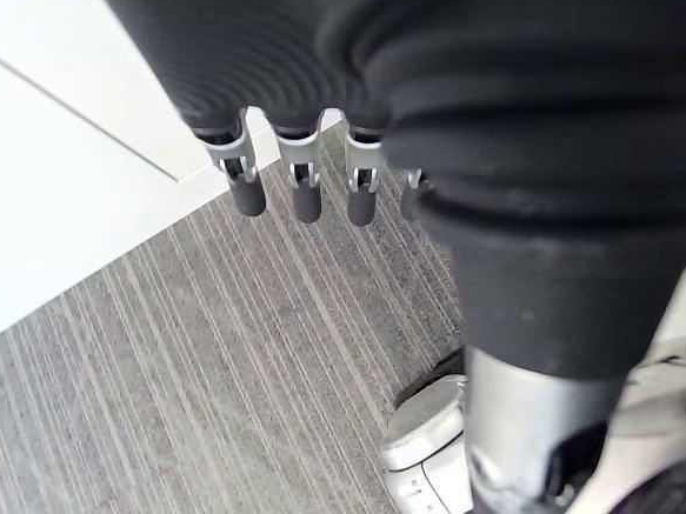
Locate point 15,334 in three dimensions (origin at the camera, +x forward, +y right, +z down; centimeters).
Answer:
(76.6, -67.9, 16.1)

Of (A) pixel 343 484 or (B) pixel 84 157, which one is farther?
(A) pixel 343 484

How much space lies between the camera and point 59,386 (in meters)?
0.727

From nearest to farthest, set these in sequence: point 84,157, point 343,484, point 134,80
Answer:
point 134,80 → point 84,157 → point 343,484

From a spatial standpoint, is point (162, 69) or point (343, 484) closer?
point (162, 69)

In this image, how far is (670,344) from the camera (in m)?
0.186

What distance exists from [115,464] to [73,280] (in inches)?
14.35

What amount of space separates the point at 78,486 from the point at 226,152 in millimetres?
858

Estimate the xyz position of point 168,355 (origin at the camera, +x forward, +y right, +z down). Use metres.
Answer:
(0.688, -0.327, 0.186)

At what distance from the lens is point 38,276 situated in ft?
2.220

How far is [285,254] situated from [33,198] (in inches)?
14.28

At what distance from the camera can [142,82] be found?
0.427 metres

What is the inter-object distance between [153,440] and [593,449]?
30.62 inches

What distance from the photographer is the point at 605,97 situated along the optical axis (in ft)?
0.147

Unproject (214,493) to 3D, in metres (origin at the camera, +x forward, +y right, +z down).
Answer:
(0.633, -0.223, 0.414)

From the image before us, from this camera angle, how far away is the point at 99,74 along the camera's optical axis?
39.7 centimetres

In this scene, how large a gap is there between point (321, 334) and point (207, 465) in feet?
1.018

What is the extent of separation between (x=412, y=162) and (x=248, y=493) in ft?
2.373

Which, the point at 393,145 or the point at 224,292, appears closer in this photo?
the point at 393,145

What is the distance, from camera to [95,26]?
35.3 centimetres

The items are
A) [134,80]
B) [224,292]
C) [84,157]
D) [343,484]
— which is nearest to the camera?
[134,80]

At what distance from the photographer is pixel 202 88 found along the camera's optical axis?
0.077 m

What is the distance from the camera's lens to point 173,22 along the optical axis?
5.8 centimetres
